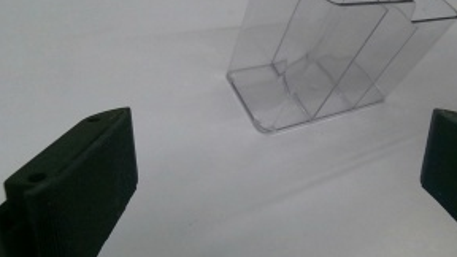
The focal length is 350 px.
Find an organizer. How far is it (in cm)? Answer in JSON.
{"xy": [346, 19], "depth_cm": 16.4}
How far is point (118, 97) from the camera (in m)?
0.212
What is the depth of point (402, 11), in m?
0.181
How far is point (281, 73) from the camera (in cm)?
19.8
